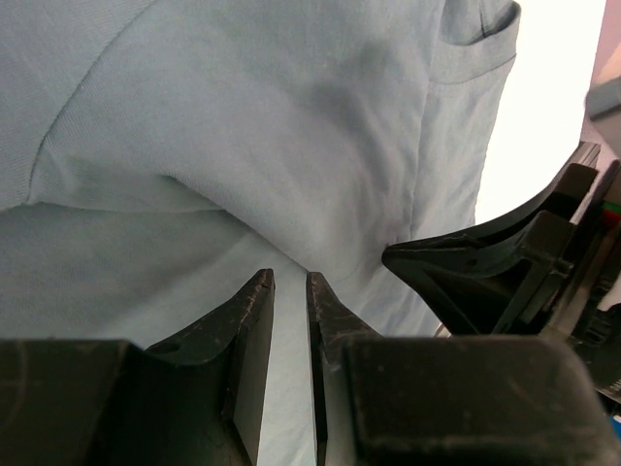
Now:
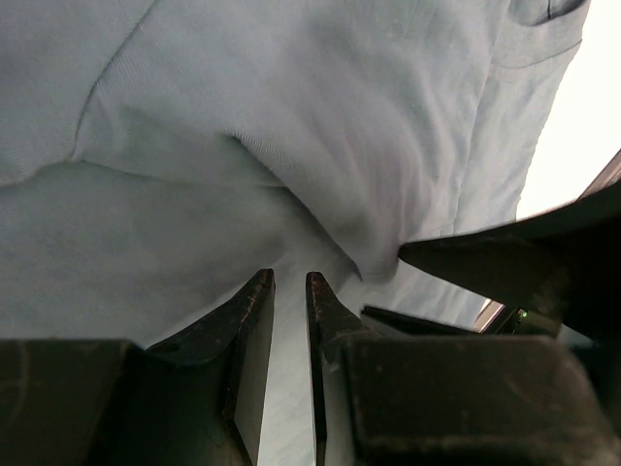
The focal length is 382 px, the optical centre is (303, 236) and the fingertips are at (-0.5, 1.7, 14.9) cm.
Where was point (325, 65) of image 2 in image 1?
[262, 100]
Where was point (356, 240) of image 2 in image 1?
[308, 253]
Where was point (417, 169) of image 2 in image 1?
[365, 183]
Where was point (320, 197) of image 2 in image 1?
[261, 219]
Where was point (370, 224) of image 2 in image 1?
[319, 238]
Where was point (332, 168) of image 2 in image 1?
[270, 193]
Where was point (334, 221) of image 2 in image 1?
[279, 239]
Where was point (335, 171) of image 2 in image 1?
[274, 195]
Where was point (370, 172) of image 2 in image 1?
[313, 191]
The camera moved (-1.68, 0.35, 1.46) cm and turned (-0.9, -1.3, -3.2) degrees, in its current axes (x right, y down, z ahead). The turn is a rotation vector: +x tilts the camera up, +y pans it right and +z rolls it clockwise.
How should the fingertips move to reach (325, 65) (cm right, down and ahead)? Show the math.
In image 1: (262, 100)
Lens distortion: small
With the camera's turn undone = (262, 100) rotated by (0.9, 1.3, 3.2) degrees = (278, 92)
Shift in x = 278 − 325 = -47 px
Pixels from centre = 278 − 303 = -25 px
Depth = (focal length × move right − pixels from centre × move ahead) / shift = (382 × (-1.68) − (-25) × 1.46) / (-47) = (-641.76 − (-36.5)) / (-47) = -605.26 / (-47) = 12.9 cm
Right of the camera = (x − centre x) × depth / focal length = (325 − 303) × 12.9 / 382 = 0.7 cm
Down from the camera = (y − centre y) × depth / focal length = (65 − 236) × 12.9 / 382 = -5.8 cm
From the fingertips = (right, down, depth) − fingertips = (0.7, -5.8, 12.9) − (-0.5, 1.7, 14.9) = (1.2, -7.5, -2.0) cm
Between the fingers? no
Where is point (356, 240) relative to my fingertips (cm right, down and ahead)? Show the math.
In image 1: (308, 253)
Lens distortion: small
With the camera's turn undone = (308, 253) rotated by (0.9, 1.3, 3.2) degrees = (316, 247)
Shift in x = 316 − 356 = -40 px
Pixels from centre = 316 − 303 = 13 px
Depth = (focal length × move right − pixels from centre × move ahead) / shift = (382 × (-1.68) − 13 × 1.46) / (-40) = (-641.76 − 18.98) / (-40) = -660.74 / (-40) = 16.5 cm
Right of the camera = (x − centre x) × depth / focal length = (356 − 303) × 16.5 / 382 = 2.3 cm
Down from the camera = (y − centre y) × depth / focal length = (240 − 236) × 16.5 / 382 = 0.2 cm
From the fingertips = (right, down, depth) − fingertips = (2.3, 0.2, 16.5) − (-0.5, 1.7, 14.9) = (2.8, -1.5, 1.6) cm
Between the fingers? no
